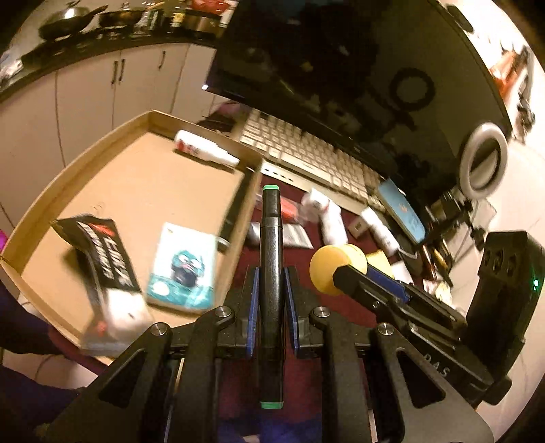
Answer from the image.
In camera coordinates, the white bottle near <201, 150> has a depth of 0.270 m.
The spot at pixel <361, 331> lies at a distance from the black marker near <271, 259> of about 0.065 m.
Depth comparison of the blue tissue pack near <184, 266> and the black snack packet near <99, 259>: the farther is the blue tissue pack.
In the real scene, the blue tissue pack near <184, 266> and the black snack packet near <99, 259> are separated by 0.074 m, point to point.
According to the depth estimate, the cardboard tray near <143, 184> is 0.216 m from the camera.
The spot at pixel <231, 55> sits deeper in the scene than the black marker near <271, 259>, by 0.171 m.
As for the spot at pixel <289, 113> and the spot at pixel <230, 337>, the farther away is the spot at pixel <289, 113>.
